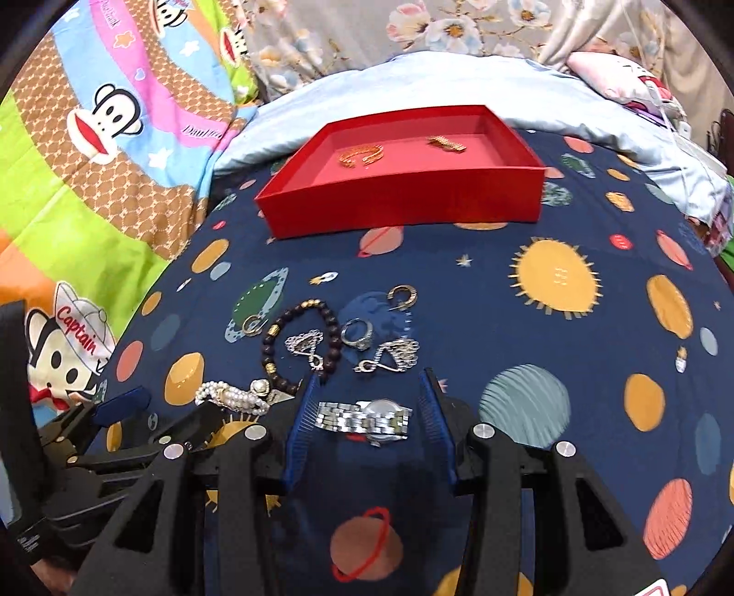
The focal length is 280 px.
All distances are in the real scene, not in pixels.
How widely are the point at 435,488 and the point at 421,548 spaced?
0.03 meters

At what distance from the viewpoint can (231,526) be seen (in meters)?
0.04

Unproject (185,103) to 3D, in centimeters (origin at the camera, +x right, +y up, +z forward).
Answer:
(-47.8, 53.7, 47.6)

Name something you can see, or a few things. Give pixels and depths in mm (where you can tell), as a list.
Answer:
- shallow red cardboard tray [403, 206]: 213 mm
- dark wooden bead bracelet [300, 341]
- silver metal-link wristwatch [364, 419]: 135 mm
- tangled silver chains [392, 355]
- navy planet-print bedsheet [527, 330]: 149 mm

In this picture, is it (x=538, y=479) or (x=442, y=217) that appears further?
(x=442, y=217)

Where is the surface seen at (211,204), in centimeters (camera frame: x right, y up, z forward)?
(-30.5, 20.2, 46.5)

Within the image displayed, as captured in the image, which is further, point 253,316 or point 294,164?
point 294,164

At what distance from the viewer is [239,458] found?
0.06 meters

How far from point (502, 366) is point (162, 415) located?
0.782 feet

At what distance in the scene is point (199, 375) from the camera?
18.3 centimetres

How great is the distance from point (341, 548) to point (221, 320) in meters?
0.19

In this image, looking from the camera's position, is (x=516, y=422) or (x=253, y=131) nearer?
(x=516, y=422)

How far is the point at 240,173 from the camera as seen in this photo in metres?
0.45

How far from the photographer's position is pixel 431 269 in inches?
7.68

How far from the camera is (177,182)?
1.332ft

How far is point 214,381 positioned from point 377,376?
0.12 meters

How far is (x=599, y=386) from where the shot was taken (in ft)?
0.38

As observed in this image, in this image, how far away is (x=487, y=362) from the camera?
0.14 meters
